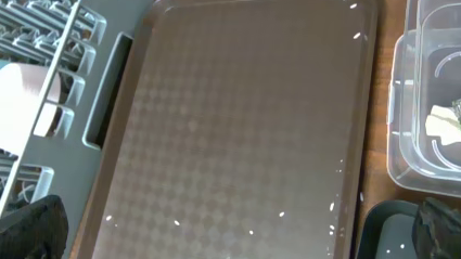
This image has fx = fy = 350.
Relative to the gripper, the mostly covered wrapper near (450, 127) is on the right.
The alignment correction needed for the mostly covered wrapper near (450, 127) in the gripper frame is 16.1 centimeters to the right and 5.7 centimeters down.
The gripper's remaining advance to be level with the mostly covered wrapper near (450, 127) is 16.0 centimeters.
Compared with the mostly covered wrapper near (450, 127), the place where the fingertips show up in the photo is lower.
